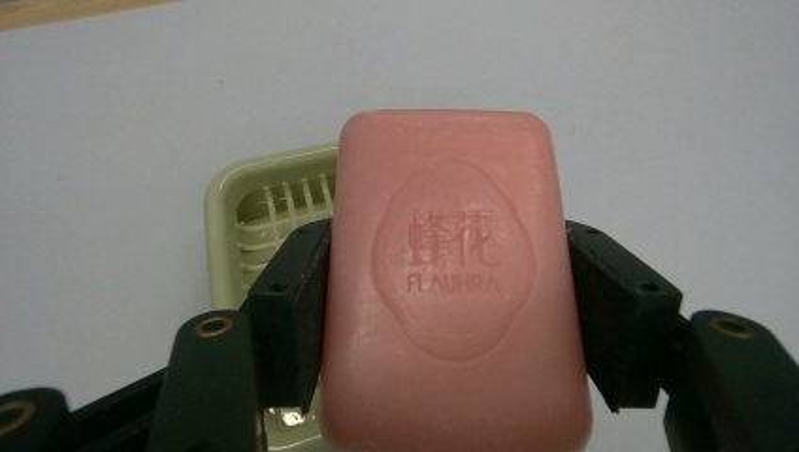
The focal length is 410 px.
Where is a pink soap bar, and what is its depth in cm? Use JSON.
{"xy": [453, 368], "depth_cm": 6.7}
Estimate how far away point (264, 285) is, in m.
0.068
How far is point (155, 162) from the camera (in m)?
0.217
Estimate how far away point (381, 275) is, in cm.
7.2
